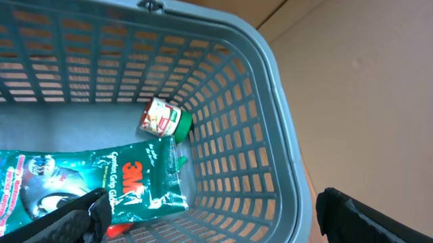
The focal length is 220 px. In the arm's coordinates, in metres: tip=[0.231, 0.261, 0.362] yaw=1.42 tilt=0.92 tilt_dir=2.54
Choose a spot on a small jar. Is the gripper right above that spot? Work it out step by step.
Small jar: at (164, 121)
Where the gripper would land: (123, 198)
Error right in the picture ≈ 0.051 m
Error up in the picture ≈ 0.131 m
Picture right, in the arm's axes = (cos(yaw), sin(yaw)) = (cos(1.42), sin(1.42)) = (0.150, 0.989)
Picture up, in the arm's axes = (-sin(yaw), cos(yaw)) = (-0.989, 0.150)
Move = error right × picture right + error up × picture up = 0.051 × (0.150, 0.989) + 0.131 × (-0.989, 0.150) = (-0.122, 0.070) m
New position = tip + move = (0.231, 0.261) + (-0.122, 0.070) = (0.109, 0.331) m
Length of the move = √((-0.122)² + 0.070²) = 0.141 m
Lined up (within 0.02 m)? 0.141 ≥ 0.02, so no
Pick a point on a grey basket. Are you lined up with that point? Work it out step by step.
Grey basket: at (284, 135)
Where the gripper would land: (123, 198)
Error right in the picture ≈ 0.158 m
Error up in the picture ≈ 0.078 m
Picture right, in the arm's axes = (cos(yaw), sin(yaw)) = (cos(1.42), sin(1.42)) = (0.150, 0.989)
Picture up, in the arm's axes = (-sin(yaw), cos(yaw)) = (-0.989, 0.150)
Move = error right × picture right + error up × picture up = 0.158 × (0.150, 0.989) + 0.078 × (-0.989, 0.150) = (-0.053, 0.168) m
New position = tip + move = (0.231, 0.261) + (-0.053, 0.168) = (0.178, 0.429) m
Length of the move = √((-0.053)² + 0.168²) = 0.176 m
Lined up (within 0.02 m)? 0.176 ≥ 0.02, so no
